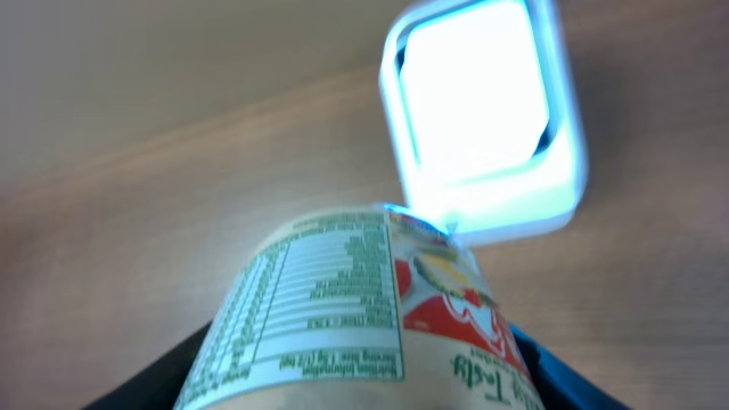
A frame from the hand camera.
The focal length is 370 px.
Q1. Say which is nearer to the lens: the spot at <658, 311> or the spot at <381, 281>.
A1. The spot at <381, 281>.

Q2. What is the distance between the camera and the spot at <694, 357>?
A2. 0.19 meters.

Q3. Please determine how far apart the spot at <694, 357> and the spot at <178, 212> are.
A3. 0.40 meters.

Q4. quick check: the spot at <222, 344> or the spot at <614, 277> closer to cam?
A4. The spot at <222, 344>.

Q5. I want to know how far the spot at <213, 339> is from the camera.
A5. 0.07 meters.

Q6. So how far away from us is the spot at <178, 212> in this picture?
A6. 0.36 meters.

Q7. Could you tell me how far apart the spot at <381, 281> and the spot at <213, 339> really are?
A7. 0.03 meters.

